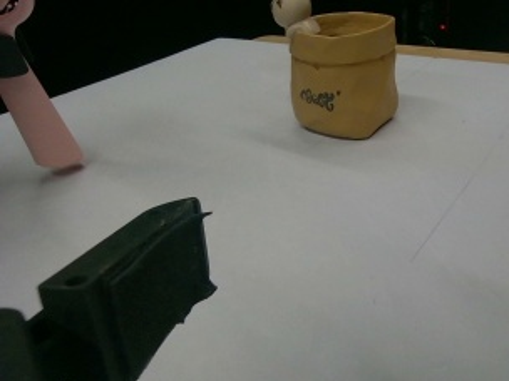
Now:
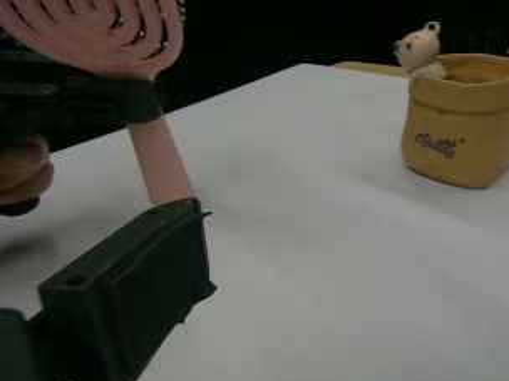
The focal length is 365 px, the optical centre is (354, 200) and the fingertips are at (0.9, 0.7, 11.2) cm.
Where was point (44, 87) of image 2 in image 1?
out of view
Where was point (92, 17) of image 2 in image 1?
out of view
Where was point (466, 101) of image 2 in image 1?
[334, 53]
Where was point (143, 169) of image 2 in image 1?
[20, 128]
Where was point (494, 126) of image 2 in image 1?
[365, 77]
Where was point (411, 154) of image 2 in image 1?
[299, 112]
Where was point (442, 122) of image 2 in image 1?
[319, 76]
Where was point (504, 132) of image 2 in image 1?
[377, 83]
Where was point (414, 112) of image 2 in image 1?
[295, 70]
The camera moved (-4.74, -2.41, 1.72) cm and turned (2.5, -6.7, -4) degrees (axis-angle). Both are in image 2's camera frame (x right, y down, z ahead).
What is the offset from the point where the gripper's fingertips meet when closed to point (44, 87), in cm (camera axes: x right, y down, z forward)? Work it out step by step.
Same point in image 1: out of view, so can't triangulate
Estimated depth: about 18.1 cm
Right of the camera = (x - centre x) * depth / focal length = (44 - 354) * 18.1 / 365 = -15.4 cm
Down from the camera = (y - centre y) * depth / focal length = (87 - 200) * 18.1 / 365 = -5.6 cm
From the fingertips = (right, down, depth) - fingertips = (-15.4, -5.6, 18.1) - (0.9, 0.7, 11.2) = (-16.3, -6.3, 6.9) cm
Between the fingers? no
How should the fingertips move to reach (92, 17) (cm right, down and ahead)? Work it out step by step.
Same point in image 1: out of view, so can't triangulate
Estimated depth: about 15.7 cm
Right of the camera: about -11.4 cm
Down from the camera: about -8.0 cm
From the fingertips = (right, down, depth) - fingertips = (-11.4, -8.0, 15.7) - (0.9, 0.7, 11.2) = (-12.3, -8.7, 4.5) cm
Between the fingers? no
